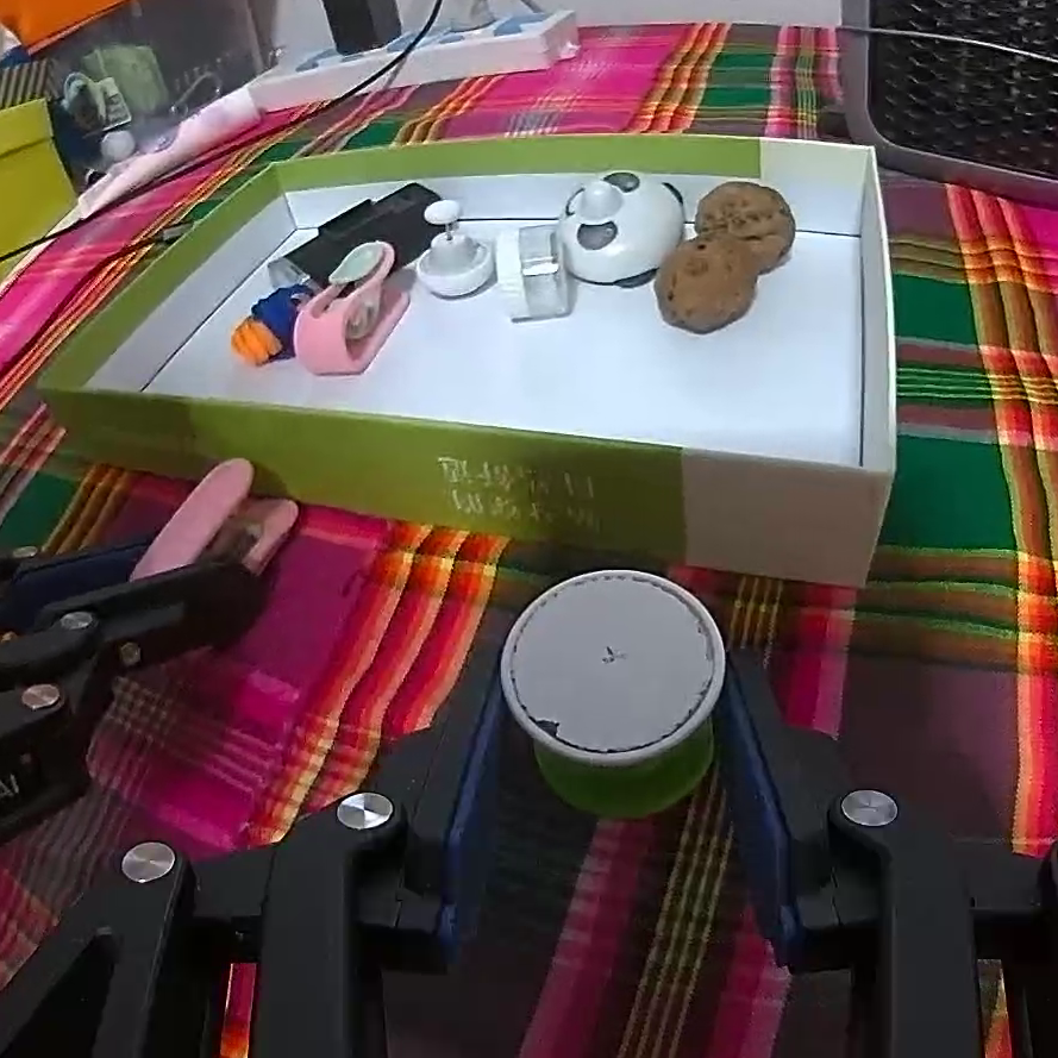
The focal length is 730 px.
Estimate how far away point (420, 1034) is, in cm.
9.5
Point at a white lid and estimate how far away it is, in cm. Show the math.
Position in the image: (614, 663)
Opposite edges: (509, 636), (716, 698)
Size in pixels = sqrt((716 - 509)**2 + (698 - 636)**2) = 216 px
Actual size ~ 3.3 cm
Distance = focal length * actual size / size in pixels = 730 * 3.3 / 216 = 11.2 cm
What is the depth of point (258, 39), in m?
0.567
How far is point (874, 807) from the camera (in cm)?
7.7
